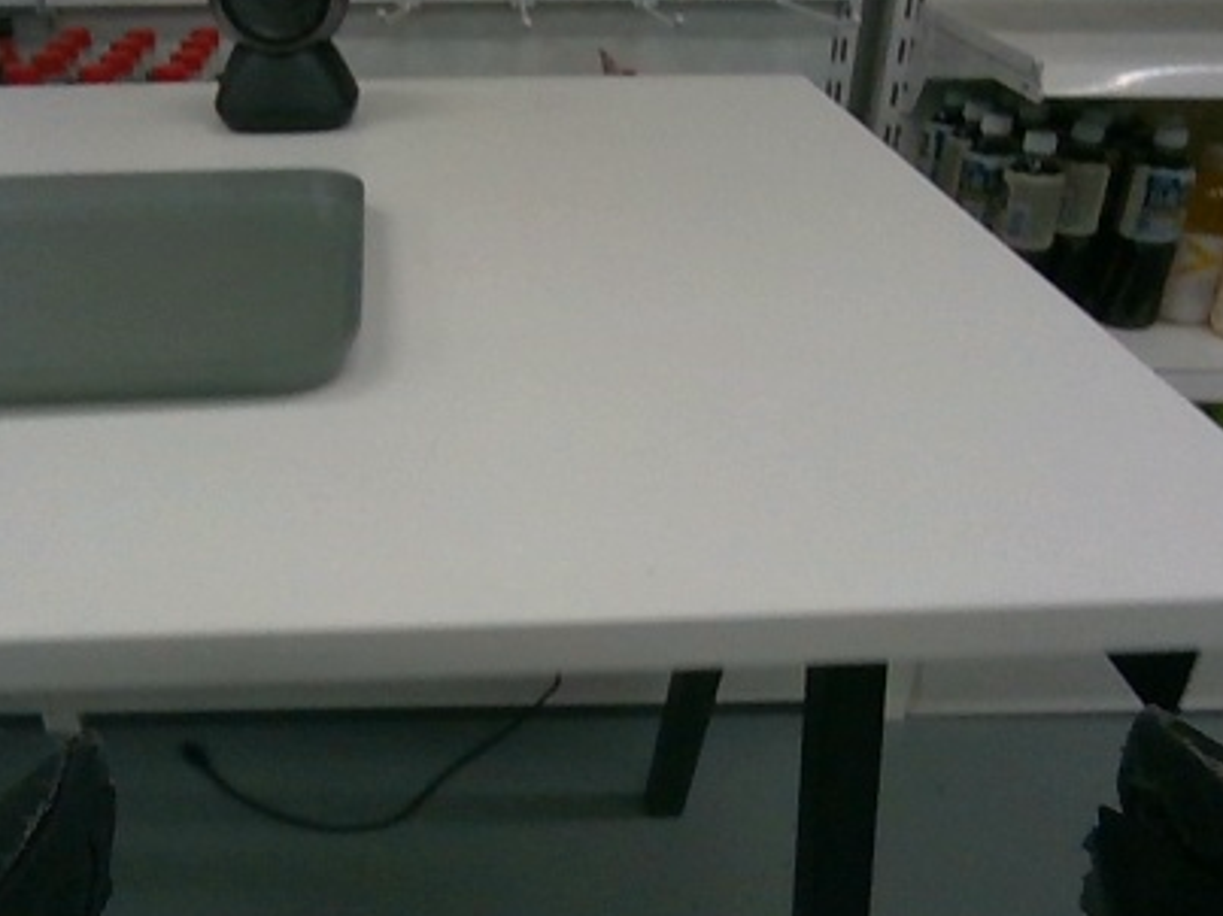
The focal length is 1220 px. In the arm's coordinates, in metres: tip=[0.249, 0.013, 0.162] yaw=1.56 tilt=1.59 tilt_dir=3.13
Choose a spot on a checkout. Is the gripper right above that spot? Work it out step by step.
Checkout: pixel (720, 404)
Going straight down, the gripper lands: below the image
Gap right in the image ≈ 0.073 m
Gap up in the image ≈ 0.357 m
Image right, in the arm's axes = (cos(yaw), sin(yaw)) = (cos(1.56), sin(1.56)) = (0.011, 1.000)
Image up, in the arm's axes = (-sin(yaw), cos(yaw)) = (-1.000, 0.011)
Move = gap right × image right + gap up × image up = 0.073 × (0.011, 1.000) + 0.357 × (-1.000, 0.011) = (-0.356, 0.077) m
Target = tip + move = (0.249, 0.013) + (-0.356, 0.077) = (-0.107, 0.090) m
Length of the move = √((-0.356)² + 0.077²) = 0.364 m
Lined up (within 0.02 m)? 0.364 ≥ 0.02, so no
